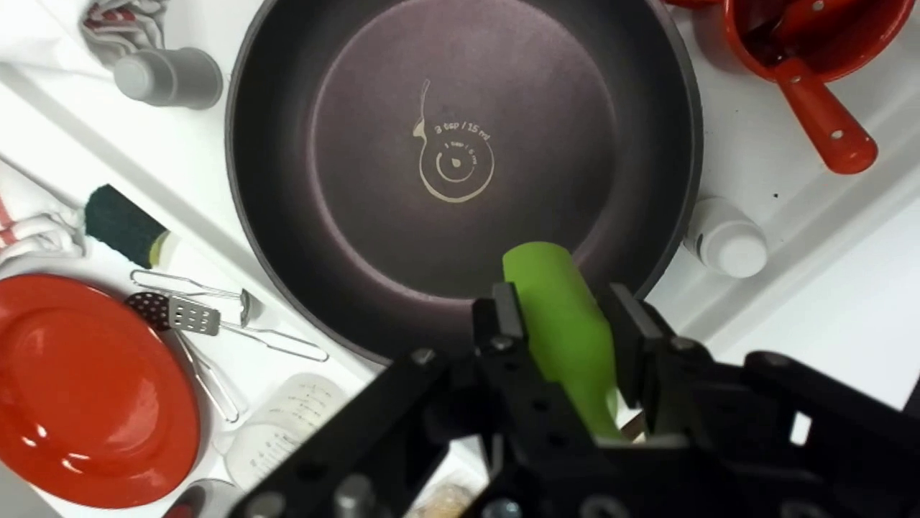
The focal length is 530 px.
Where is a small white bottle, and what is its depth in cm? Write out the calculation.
Position in the image: (729, 245)
Endpoints: (703, 264), (746, 216)
Span in pixels = √((746 - 703)² + (264 - 216)²) = 64 px
Physical span ≈ 4.1 cm
Distance = focal length · physical span / span in pixels = 530 · 4.1 / 64 = 34.0 cm
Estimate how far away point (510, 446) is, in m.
0.10
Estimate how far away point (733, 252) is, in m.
0.33
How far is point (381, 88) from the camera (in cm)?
38.7
